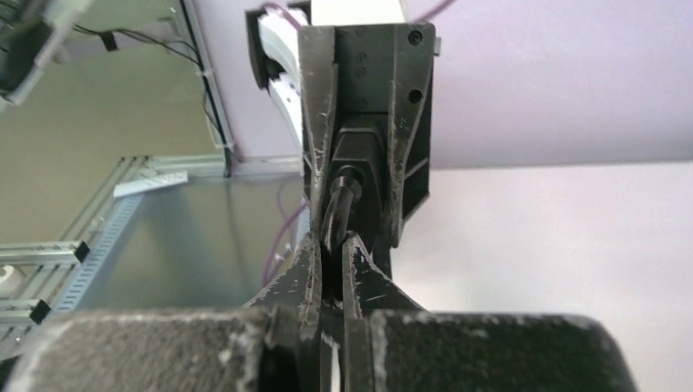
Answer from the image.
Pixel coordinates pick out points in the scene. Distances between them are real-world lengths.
The distance from the spot at pixel <357, 143> to the spot at pixel <638, 30> is 30 in.
The spot at pixel <671, 314> sits 21 in from the camera.
The camera depth at the spot at pixel <357, 143> is 7 in.
As the crow flies, the spot at pixel <647, 321> to the spot at pixel <311, 130> is 22 in.
